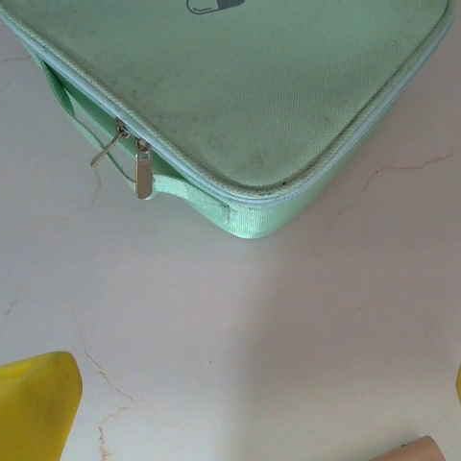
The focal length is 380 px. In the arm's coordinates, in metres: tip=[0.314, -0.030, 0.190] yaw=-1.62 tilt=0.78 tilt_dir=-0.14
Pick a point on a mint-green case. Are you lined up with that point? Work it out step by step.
Mint-green case: at (238, 103)
Where the gripper would land if lowered vertically: (246, 363)
Gap right in the picture: about -0.008 m
Gap up in the picture: about 0.139 m
Picture right, in the arm's axes = (cos(yaw), sin(yaw)) = (cos(-1.62), sin(-1.62)) = (-0.049, -0.999)
Picture up, in the arm's axes = (-sin(yaw), cos(yaw)) = (0.999, -0.049)
Move = gap right * picture right + gap up * picture up = -0.008 * (-0.049, -0.999) + 0.139 * (0.999, -0.049) = (0.139, 0.001) m
Target = tip + move = (0.314, -0.030) + (0.139, 0.001) = (0.453, -0.029) m
Distance to move = sqrt(0.139^2 + 0.001^2) = 0.139 m
Lined up (within 0.02 m)? 0.139 >= 0.02, so no
